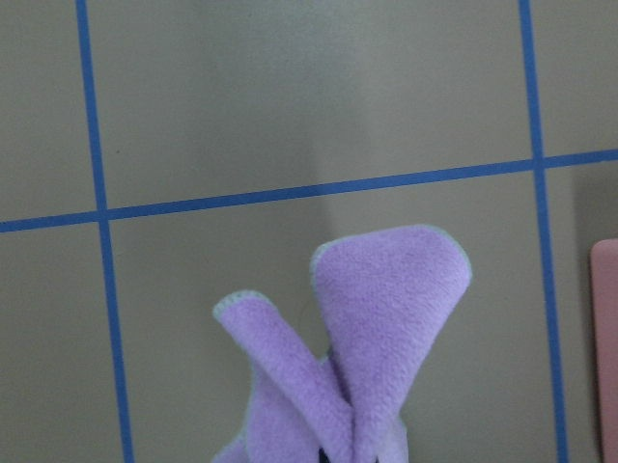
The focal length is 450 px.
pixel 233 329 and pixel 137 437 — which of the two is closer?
pixel 233 329

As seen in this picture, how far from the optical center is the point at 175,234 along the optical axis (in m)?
0.42

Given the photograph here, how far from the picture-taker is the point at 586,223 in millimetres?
401

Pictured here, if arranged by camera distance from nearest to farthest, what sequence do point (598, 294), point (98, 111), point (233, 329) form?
point (233, 329) → point (598, 294) → point (98, 111)

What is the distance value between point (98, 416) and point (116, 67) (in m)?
0.33

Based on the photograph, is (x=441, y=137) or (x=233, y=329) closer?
(x=233, y=329)

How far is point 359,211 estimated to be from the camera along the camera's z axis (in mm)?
410

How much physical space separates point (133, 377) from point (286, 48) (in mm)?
339

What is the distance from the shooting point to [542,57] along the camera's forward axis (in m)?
0.40

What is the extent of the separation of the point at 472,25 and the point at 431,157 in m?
0.12

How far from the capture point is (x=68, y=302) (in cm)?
42.2

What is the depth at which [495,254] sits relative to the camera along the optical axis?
15.97 inches

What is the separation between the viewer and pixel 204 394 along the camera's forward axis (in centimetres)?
41.9

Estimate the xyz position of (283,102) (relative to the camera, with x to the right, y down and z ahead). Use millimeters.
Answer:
(-25, -117, 410)

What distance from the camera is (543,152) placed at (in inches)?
15.80

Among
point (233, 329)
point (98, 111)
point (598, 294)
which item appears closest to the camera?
point (233, 329)

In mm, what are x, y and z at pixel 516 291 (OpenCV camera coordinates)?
(187, 56, 406)

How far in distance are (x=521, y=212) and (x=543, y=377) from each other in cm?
15.2

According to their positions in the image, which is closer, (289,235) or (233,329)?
(233,329)

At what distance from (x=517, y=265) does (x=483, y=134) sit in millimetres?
123

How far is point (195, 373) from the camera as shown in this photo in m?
0.42

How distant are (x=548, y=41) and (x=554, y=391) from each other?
1.038 ft

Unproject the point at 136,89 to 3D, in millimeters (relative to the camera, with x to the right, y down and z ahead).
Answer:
(-161, -131, 415)
